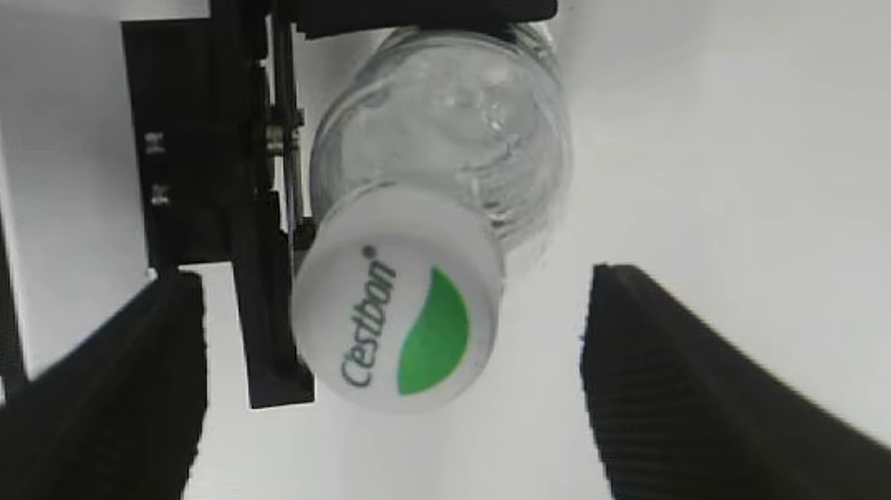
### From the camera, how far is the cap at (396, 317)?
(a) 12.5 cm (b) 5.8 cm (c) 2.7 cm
a

